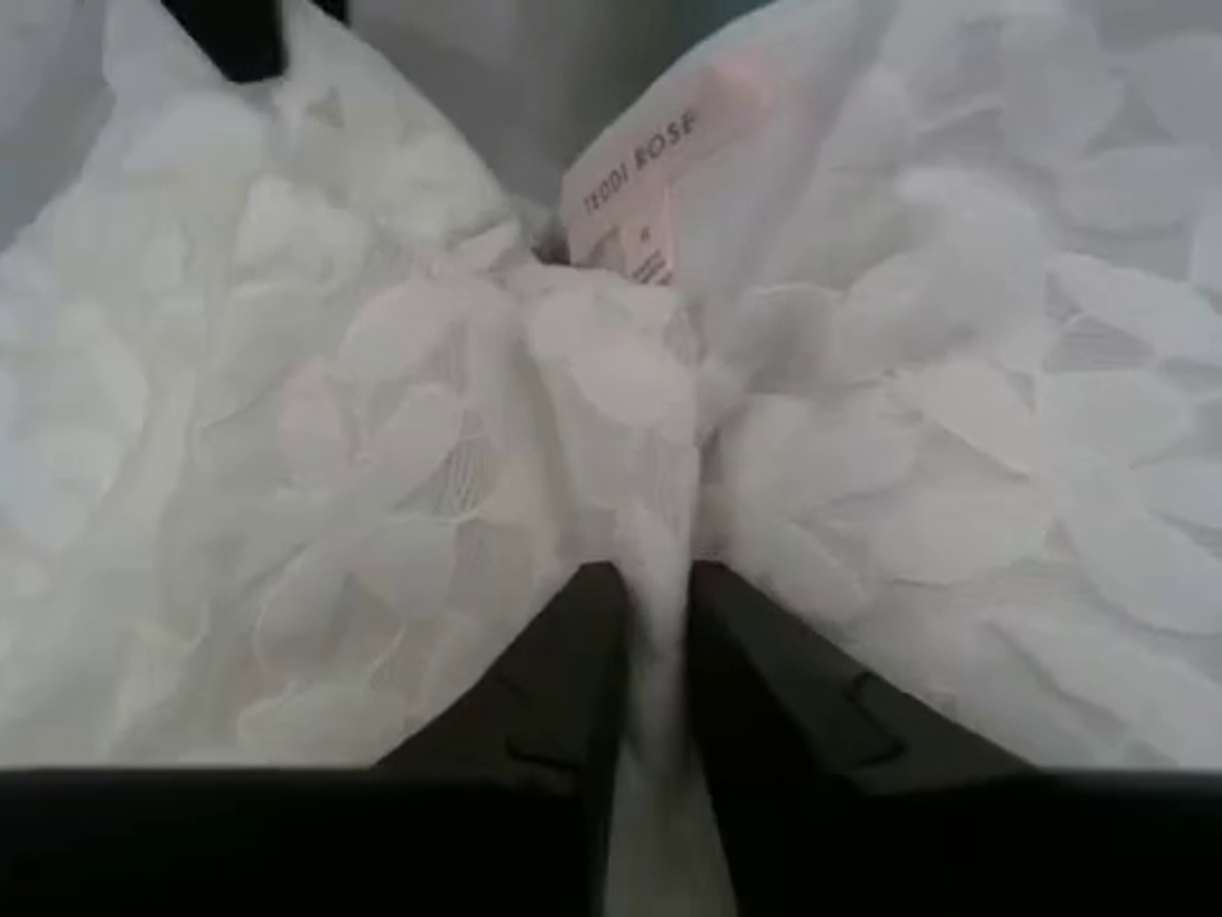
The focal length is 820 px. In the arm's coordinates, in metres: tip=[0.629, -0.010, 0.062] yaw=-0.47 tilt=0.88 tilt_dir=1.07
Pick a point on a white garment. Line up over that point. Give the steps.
White garment: pixel (645, 523)
Going straight down, the gripper lands at: (655, 600)
Error right in the picture ≈ -0.001 m
Error up in the picture ≈ 0.008 m
Picture right, in the arm's axes = (cos(yaw), sin(yaw)) = (cos(-0.47), sin(-0.47)) = (0.892, -0.453)
Picture up, in the arm's axes = (-sin(yaw), cos(yaw)) = (0.453, 0.892)
Move = error right × picture right + error up × picture up = -0.001 × (0.892, -0.453) + 0.008 × (0.453, 0.892) = (0.003, 0.008) m
Target = tip + move = (0.629, -0.010) + (0.003, 0.008) = (0.632, -0.002) m
Distance to move = √(0.003² + 0.008²) = 0.009 m
Lined up before moving (within 0.02 m)? 0.009 < 0.02, so yes
